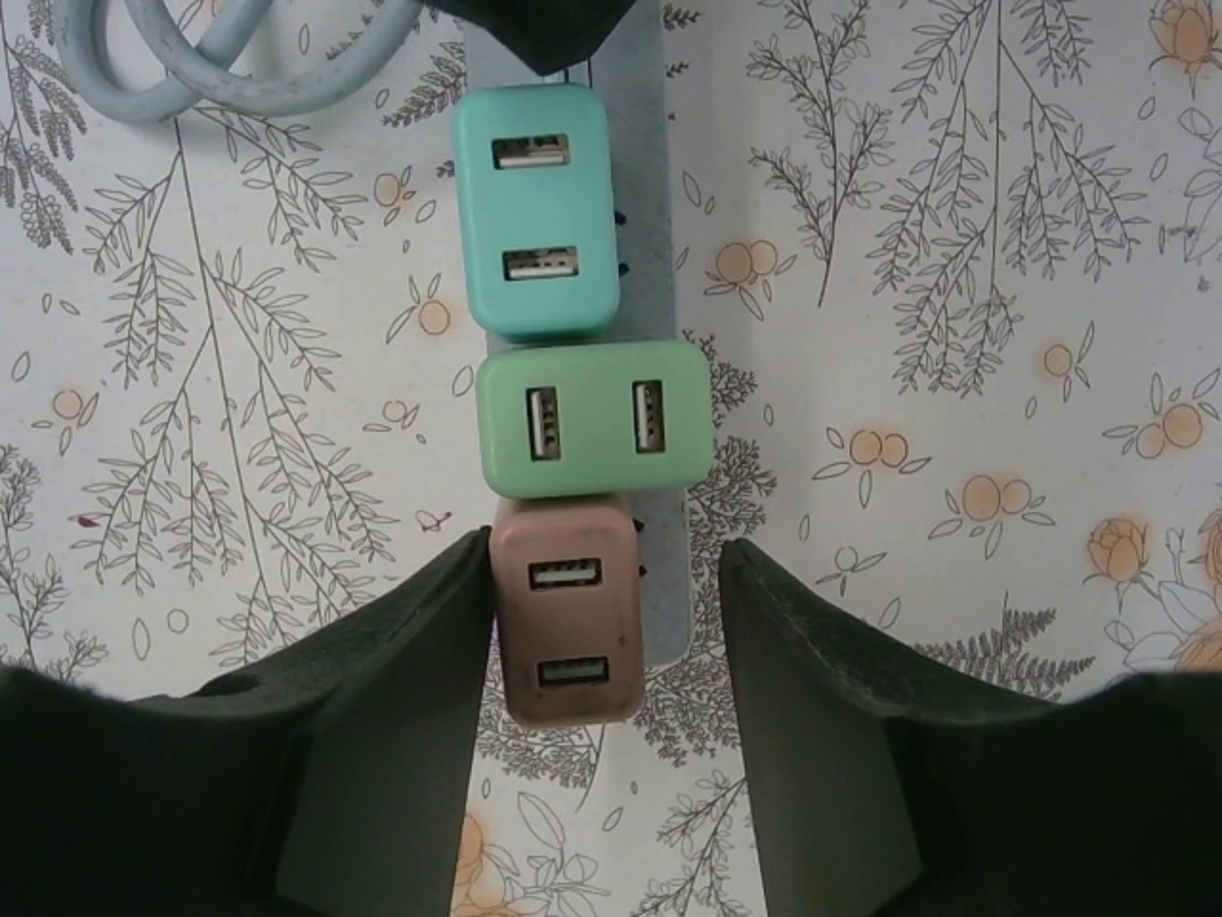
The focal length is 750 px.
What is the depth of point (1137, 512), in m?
0.213
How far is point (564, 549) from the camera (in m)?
0.130
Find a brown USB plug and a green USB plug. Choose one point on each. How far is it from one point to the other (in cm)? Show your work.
Brown USB plug: pixel (566, 558), depth ≈ 13.0 cm
Green USB plug: pixel (600, 419), depth ≈ 12.7 cm
Gap across the image ≈ 2.5 cm
Depth gap = 13.0 - 12.7 = 0.3 cm
Distance = sqrt(gap across the image^2 + depth gap^2) = sqrt(2.5^2 + 0.3^2) = 2.5 cm
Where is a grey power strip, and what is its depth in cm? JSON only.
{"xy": [625, 71], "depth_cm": 16.4}
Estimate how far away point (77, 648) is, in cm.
20.0
